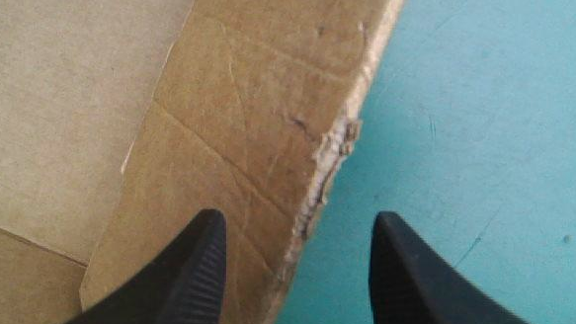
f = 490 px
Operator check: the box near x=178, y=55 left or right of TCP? left
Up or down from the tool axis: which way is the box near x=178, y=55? up
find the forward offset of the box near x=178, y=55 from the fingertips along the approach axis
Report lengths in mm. roughly 103 mm
